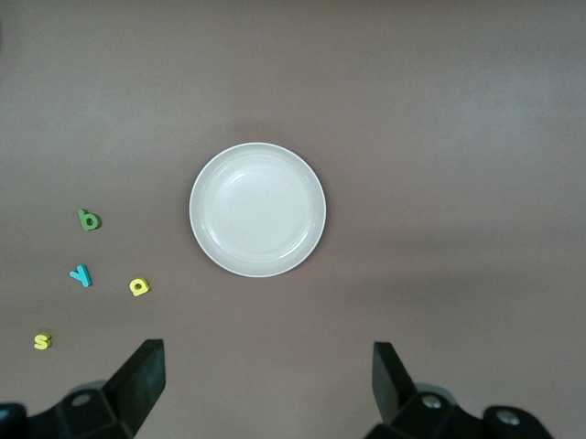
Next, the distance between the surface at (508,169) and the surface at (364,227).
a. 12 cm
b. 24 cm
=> b. 24 cm
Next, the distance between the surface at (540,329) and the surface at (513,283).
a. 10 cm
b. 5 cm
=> a. 10 cm
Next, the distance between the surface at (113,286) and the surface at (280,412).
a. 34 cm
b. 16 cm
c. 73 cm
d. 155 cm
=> a. 34 cm
